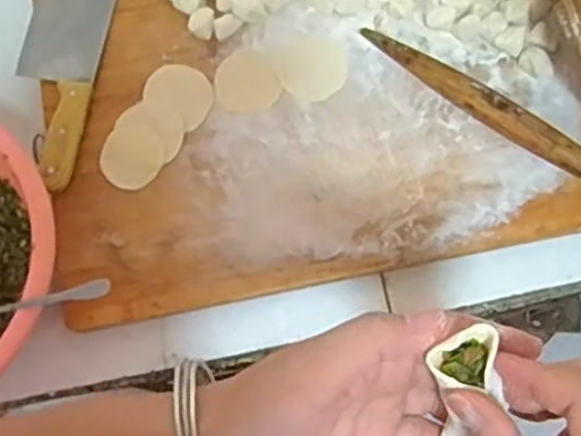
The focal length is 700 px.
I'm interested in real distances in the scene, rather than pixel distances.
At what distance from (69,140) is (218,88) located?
0.148 metres

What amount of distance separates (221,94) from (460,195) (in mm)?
252

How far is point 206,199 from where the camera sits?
26.47 inches

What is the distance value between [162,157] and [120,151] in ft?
0.136

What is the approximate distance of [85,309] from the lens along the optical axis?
0.636 m

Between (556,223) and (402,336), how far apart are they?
1.479 ft

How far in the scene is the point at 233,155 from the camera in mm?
677

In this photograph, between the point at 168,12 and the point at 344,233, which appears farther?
the point at 168,12

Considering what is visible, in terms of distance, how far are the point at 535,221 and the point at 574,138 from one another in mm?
98

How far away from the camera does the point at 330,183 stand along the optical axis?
26.29 inches

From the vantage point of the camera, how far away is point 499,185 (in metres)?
0.660

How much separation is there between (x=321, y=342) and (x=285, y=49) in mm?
504

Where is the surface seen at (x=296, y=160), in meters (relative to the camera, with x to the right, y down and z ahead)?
(0.006, -0.055, 0.674)

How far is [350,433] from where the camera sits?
29.5 cm

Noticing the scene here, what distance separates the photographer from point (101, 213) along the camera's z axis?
0.674m

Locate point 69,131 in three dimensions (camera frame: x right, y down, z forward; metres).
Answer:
(-0.207, -0.081, 0.673)

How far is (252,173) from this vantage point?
673 millimetres

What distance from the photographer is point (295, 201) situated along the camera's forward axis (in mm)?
664

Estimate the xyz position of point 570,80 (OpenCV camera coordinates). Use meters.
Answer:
(0.278, -0.137, 0.680)
